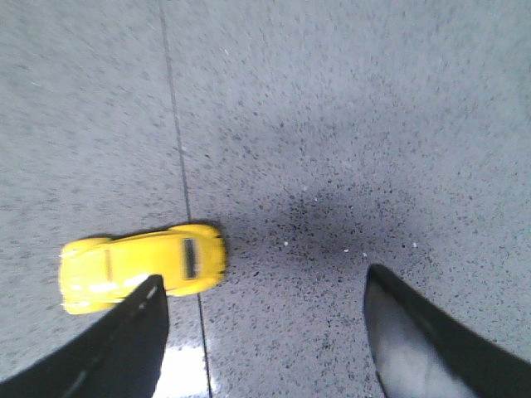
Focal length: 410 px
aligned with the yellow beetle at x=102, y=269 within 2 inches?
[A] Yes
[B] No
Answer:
B
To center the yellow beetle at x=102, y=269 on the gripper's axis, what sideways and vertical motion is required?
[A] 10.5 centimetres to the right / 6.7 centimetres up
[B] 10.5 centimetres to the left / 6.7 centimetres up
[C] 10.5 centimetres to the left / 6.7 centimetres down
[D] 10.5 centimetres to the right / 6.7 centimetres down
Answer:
C
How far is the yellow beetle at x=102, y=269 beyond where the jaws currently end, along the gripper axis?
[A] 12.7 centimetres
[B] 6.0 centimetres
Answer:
A
